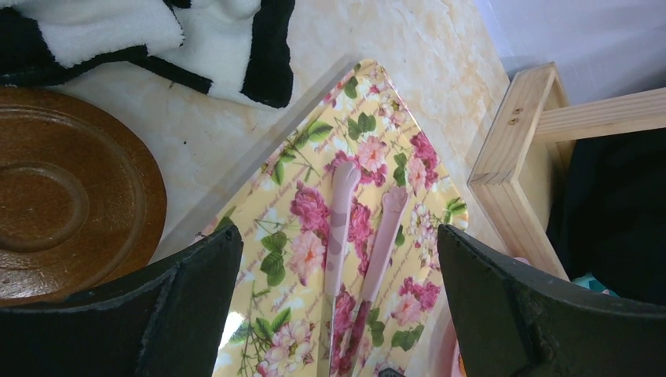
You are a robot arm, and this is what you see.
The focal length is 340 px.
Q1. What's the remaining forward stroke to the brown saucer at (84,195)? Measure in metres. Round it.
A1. about 0.02 meters

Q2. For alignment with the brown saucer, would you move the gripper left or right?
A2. left

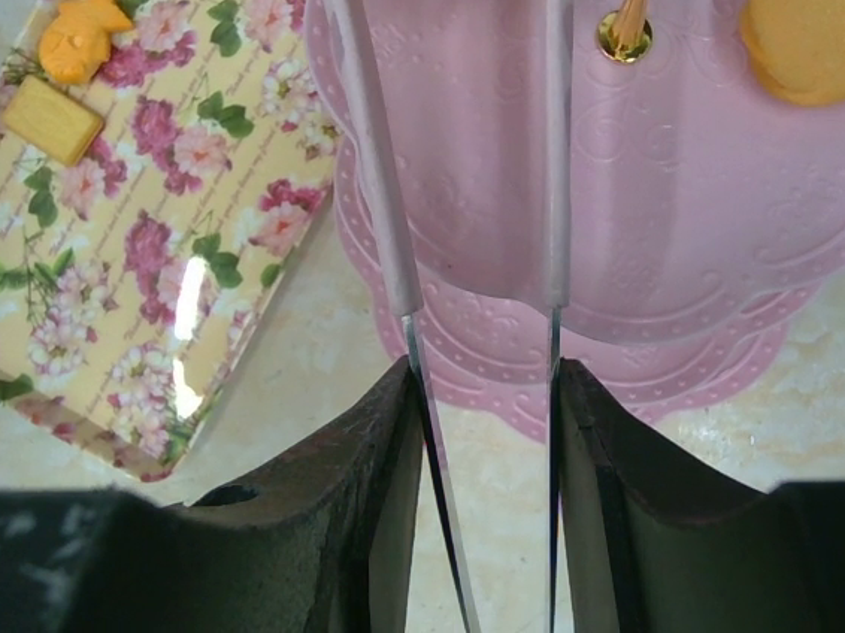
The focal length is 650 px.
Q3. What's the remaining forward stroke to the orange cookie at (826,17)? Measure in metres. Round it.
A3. about 0.06 meters

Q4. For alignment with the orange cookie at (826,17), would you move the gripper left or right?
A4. right

